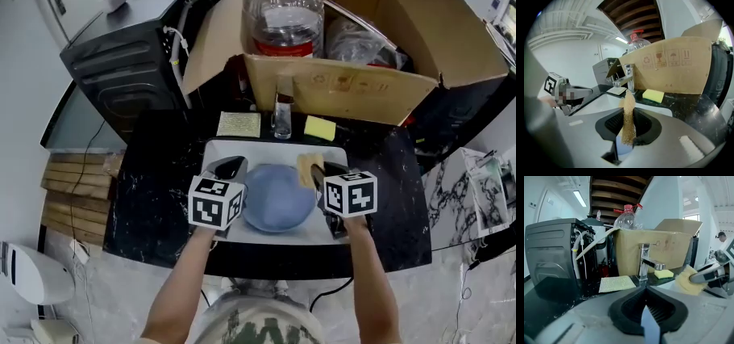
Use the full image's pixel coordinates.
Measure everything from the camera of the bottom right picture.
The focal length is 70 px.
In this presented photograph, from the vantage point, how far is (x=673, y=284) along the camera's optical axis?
31.0 cm

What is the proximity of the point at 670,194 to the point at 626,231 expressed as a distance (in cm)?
108.0

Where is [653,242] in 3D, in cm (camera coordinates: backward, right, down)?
(-30.5, 12.1, -9.0)

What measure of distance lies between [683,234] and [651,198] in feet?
4.38

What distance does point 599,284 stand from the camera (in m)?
0.26

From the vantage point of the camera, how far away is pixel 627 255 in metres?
0.31

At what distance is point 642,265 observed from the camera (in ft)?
0.93

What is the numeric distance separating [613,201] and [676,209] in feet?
5.12

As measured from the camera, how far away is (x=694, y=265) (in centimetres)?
100.4

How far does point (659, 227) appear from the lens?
0.74 metres

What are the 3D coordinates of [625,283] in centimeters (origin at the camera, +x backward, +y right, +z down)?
(-25.9, -1.4, 9.1)

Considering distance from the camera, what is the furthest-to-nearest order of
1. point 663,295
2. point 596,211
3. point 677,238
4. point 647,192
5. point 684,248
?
point 596,211
point 647,192
point 684,248
point 677,238
point 663,295

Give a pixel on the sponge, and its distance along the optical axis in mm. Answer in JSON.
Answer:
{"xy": [687, 281], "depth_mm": 156}

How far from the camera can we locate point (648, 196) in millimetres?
1107

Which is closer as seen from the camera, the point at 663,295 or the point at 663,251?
the point at 663,295

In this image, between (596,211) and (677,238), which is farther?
(596,211)

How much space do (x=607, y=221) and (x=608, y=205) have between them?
20.81 inches

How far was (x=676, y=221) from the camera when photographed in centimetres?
55.9
